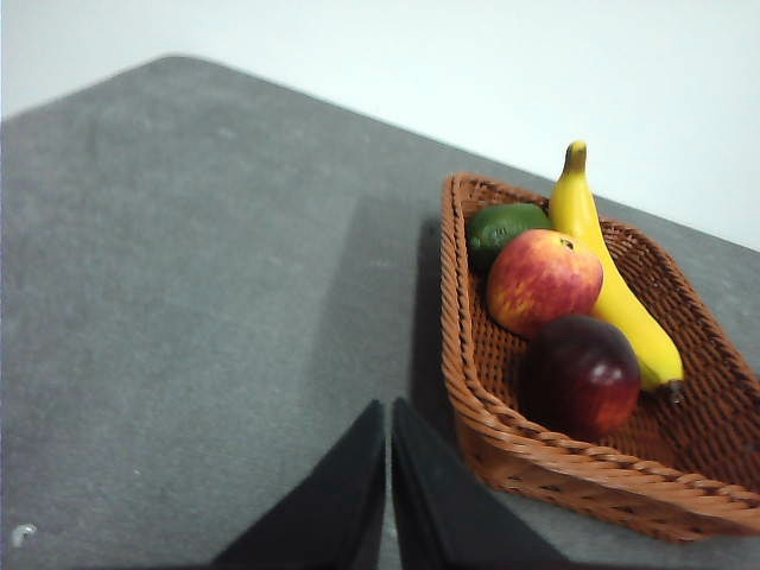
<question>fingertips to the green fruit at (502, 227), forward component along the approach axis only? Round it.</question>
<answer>11 inches along the approach axis.</answer>
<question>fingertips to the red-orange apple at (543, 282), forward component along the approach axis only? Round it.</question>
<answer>8 inches along the approach axis.</answer>
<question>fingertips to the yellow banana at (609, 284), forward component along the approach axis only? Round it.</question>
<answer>10 inches along the approach axis.</answer>
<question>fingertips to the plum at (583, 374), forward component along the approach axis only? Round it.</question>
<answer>5 inches along the approach axis.</answer>
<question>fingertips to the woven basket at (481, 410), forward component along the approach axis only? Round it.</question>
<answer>3 inches along the approach axis.</answer>
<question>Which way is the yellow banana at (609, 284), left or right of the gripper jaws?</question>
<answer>That's right.</answer>
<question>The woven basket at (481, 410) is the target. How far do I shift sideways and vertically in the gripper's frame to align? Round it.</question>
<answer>It's 1 inch to the right and 2 inches down.</answer>
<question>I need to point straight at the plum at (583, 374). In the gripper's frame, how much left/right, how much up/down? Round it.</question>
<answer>In the tool frame, pointing the fingers straight at the plum at (583, 374) calls for a shift of 4 inches right and 3 inches down.</answer>
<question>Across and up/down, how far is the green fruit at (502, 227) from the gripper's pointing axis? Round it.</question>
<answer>To line the gripper up with the green fruit at (502, 227) in its own frame, it should move 3 inches right and 1 inch down.</answer>
